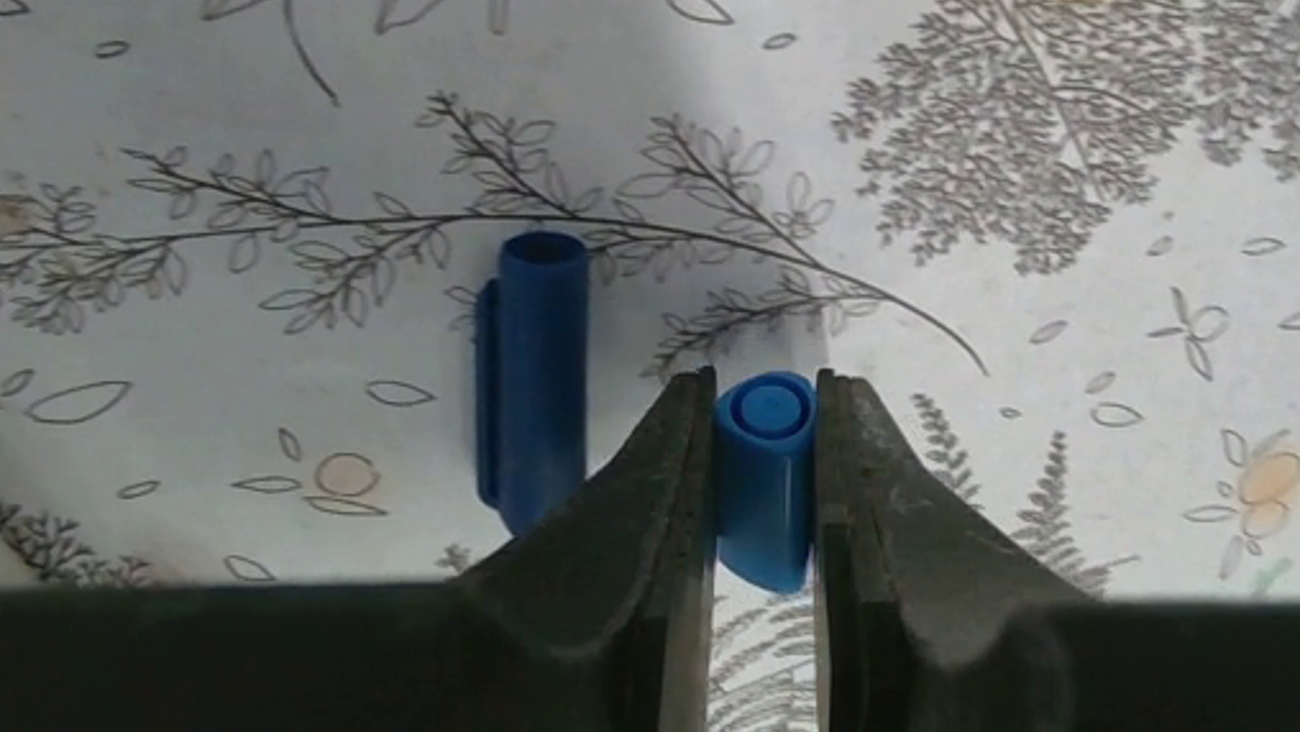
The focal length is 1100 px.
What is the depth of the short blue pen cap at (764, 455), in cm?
13.5
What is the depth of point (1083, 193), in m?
0.16
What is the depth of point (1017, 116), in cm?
15.0
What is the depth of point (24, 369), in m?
0.13
